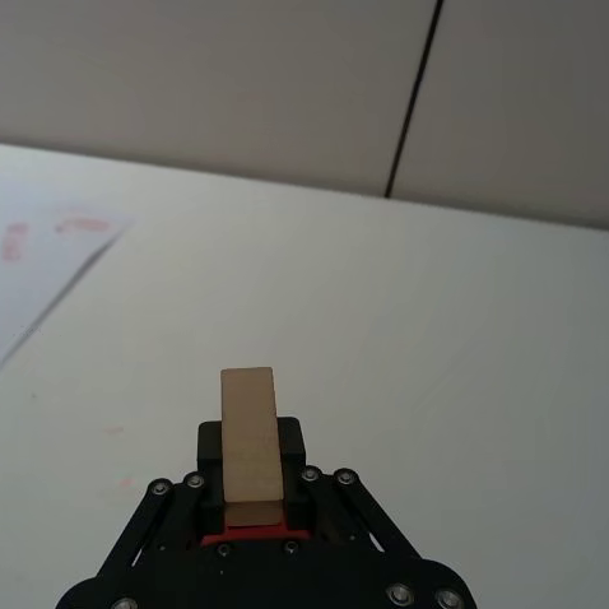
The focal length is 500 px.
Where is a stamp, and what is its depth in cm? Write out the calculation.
Position in the image: (249, 428)
Edges: (247, 369), (255, 524)
Size in the image = √((255 − 247)² + (524 − 369)²) = 155 px
Actual size ≈ 4.8 cm
Distance from the camera = focal length × actual size / size in the image = 500 × 4.8 / 155 = 15.5 cm
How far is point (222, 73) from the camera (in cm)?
34.6
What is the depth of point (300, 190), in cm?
38.5
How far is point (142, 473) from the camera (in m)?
0.231
